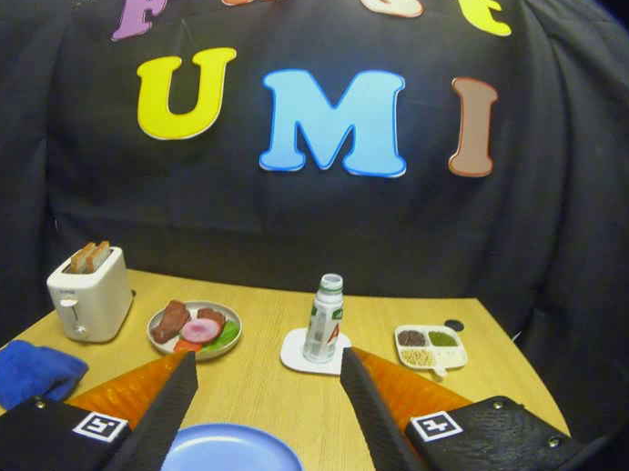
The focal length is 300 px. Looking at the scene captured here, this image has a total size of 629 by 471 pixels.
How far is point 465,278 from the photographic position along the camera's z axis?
0.753m

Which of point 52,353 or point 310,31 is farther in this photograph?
point 310,31

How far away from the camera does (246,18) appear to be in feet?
1.846

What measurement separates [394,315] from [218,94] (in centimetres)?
77.4

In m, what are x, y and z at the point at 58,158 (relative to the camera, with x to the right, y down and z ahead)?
(-0.859, -0.315, 0.710)

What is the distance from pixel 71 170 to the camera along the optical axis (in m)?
0.719

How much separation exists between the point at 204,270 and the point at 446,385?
0.695m

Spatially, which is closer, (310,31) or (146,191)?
(310,31)

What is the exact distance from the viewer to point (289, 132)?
0.657 meters

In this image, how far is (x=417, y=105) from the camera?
61.8cm

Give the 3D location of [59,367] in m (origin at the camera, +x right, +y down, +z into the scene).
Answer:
(-0.409, 0.255, 0.307)

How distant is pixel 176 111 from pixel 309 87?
34.8cm

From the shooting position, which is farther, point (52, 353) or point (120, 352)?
point (120, 352)

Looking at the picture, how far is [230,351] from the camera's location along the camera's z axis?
20.98 inches

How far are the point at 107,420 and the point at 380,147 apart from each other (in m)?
0.702

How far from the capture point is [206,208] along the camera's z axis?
2.407 feet

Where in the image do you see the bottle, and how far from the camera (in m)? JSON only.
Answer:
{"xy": [325, 317], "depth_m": 0.484}

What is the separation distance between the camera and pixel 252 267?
0.783 metres

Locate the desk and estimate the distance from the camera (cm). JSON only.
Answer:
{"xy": [268, 392], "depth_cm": 43.4}
